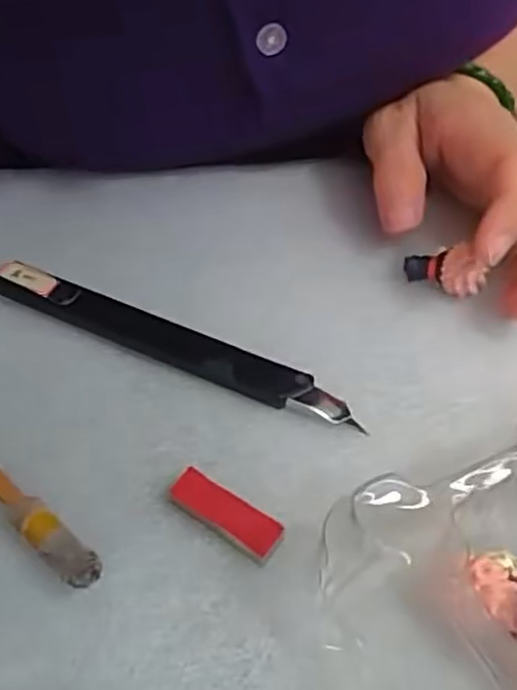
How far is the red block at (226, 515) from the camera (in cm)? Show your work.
Endpoints: (175, 478), (275, 547)
Actual size ~ 3.5 cm
Apparent size = sqrt((275 - 175)**2 + (547 - 478)**2) = 121 px
Focal length ~ 690 px
Depth = focal length * actual size / apparent size = 690 * 3.5 / 121 = 20.0 cm
